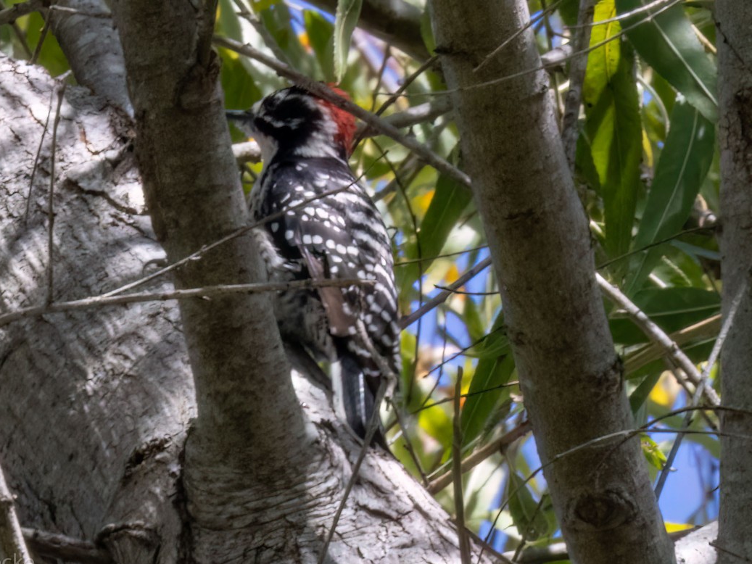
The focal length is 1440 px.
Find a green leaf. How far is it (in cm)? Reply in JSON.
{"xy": [672, 186], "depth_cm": 63.6}
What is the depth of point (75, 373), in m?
0.56
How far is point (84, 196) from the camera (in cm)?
62.3
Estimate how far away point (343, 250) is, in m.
0.77
